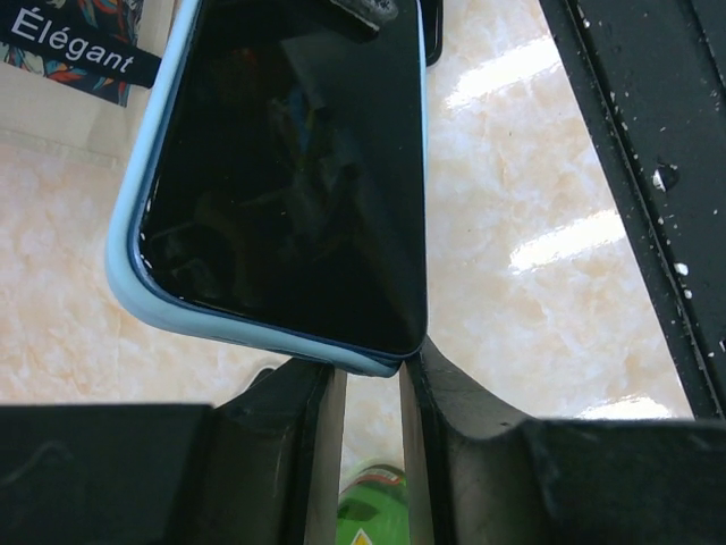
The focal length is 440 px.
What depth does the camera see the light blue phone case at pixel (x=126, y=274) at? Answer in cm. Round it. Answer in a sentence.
Relative to the camera, the light blue phone case at pixel (x=126, y=274) sits at a depth of 7 centimetres.
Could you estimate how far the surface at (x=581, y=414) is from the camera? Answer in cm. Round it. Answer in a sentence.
Looking through the camera, the surface at (x=581, y=414) is about 33 centimetres away.
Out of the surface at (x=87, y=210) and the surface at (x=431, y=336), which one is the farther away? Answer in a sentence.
Depth comparison of the surface at (x=87, y=210) and the surface at (x=431, y=336): the farther is the surface at (x=87, y=210).
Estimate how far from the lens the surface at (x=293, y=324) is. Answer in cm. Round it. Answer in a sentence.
The distance from the camera to the surface at (x=293, y=324) is 9 centimetres.
